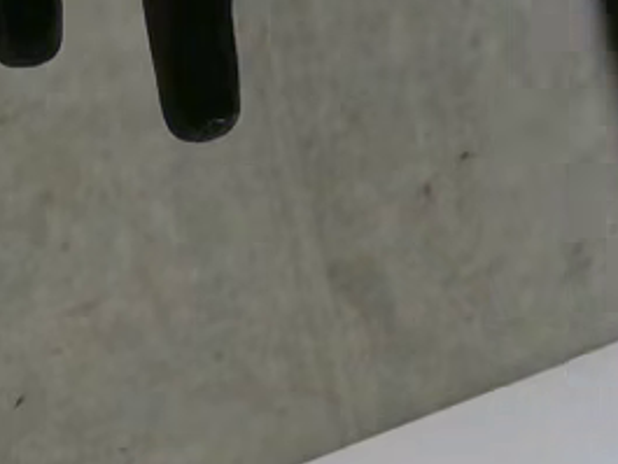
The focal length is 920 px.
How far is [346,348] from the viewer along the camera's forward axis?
62.4 cm

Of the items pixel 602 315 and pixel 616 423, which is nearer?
pixel 616 423

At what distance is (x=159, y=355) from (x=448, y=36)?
0.300 m

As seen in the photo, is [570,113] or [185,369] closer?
[185,369]

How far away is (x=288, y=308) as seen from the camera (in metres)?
0.607

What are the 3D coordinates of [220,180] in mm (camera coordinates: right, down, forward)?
(-57, -32, 591)

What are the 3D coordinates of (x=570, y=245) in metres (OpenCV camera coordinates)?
(0.191, 0.013, 0.709)

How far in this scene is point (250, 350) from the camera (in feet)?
1.949

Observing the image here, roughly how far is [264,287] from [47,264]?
0.142 m

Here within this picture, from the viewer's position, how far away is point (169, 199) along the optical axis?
575mm

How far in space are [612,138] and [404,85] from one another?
0.181m

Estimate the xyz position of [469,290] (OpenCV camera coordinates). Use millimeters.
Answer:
(113, 43, 669)

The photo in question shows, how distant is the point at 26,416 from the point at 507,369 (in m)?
0.347

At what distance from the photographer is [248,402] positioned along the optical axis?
1.940 feet

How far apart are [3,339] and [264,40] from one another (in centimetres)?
25.3

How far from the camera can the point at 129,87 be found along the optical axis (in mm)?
567

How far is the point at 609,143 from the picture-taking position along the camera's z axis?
72.8cm

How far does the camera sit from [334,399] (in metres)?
0.619

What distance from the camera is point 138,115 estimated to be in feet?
1.866
